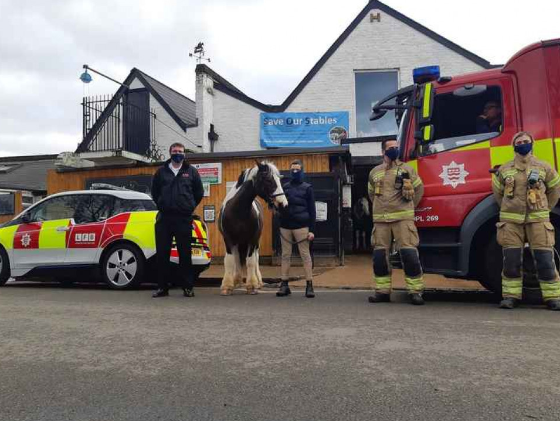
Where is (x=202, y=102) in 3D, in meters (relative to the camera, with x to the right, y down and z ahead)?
(-2.60, -3.59, 15.78)

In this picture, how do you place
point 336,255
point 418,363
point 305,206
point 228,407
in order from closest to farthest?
point 228,407 → point 418,363 → point 305,206 → point 336,255

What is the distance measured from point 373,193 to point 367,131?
9.51 m

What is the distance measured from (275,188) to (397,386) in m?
4.11

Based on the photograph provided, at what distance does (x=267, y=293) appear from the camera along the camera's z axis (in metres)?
7.05

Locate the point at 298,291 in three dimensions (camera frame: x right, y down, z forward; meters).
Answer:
(0.28, 1.25, 7.30)

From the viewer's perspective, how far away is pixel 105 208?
26.2ft

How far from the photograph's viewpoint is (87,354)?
3.44 metres

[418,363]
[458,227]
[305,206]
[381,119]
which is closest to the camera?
[418,363]

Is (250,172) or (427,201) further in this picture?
(250,172)

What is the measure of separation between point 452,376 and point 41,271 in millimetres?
7244

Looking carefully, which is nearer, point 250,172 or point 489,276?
point 489,276

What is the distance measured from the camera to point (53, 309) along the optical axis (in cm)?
532

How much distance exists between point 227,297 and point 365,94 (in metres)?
10.7

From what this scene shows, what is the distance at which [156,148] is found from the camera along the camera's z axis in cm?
1653

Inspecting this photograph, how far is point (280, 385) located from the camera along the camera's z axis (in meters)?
2.74

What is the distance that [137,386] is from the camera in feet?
9.11

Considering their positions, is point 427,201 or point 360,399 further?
point 427,201

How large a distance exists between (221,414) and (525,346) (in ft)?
7.71

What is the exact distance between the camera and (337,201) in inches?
422

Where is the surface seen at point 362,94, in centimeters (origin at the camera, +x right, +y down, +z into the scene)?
(267, -375, 1527)

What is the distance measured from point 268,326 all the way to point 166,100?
14451mm

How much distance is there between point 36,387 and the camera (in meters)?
2.82
